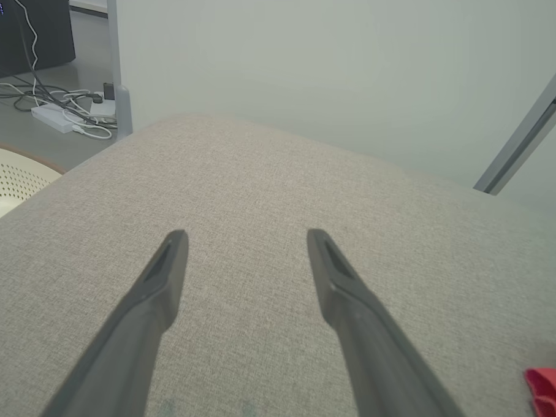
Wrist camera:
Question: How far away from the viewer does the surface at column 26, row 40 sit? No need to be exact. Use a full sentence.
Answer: Looking through the camera, the surface at column 26, row 40 is about 128 centimeters away.

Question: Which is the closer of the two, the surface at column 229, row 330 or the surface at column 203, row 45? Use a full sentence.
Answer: Of the surface at column 229, row 330 and the surface at column 203, row 45, nearest the camera position is the surface at column 229, row 330.

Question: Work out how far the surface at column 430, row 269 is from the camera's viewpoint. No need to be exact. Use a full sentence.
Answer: The distance between the lens and the surface at column 430, row 269 is 29 centimeters.

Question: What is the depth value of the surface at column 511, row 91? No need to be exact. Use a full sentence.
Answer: Measured from the camera, the surface at column 511, row 91 is 63 centimeters away.

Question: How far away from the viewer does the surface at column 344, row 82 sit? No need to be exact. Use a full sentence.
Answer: The range from the camera to the surface at column 344, row 82 is 69 centimeters.

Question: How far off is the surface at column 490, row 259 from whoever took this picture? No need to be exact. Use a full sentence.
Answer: From the viewpoint of this photo, the surface at column 490, row 259 is 33 centimeters away.

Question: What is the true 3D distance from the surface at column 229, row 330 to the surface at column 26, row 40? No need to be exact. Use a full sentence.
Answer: As the crow flies, the surface at column 229, row 330 to the surface at column 26, row 40 is 181 centimeters.

